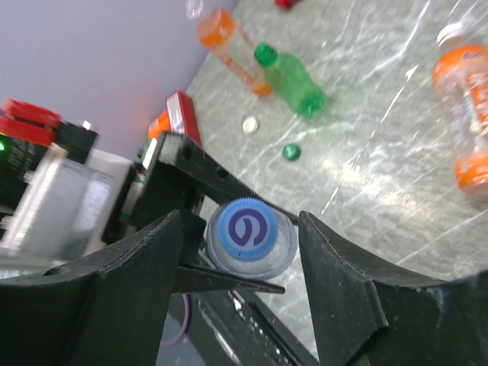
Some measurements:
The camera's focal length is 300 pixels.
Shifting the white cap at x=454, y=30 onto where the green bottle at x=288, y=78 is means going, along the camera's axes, 8.0 in left, 1.6 in down and 2.3 in forward.
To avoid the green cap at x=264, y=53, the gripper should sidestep left.
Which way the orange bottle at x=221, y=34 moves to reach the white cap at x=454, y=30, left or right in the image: right.
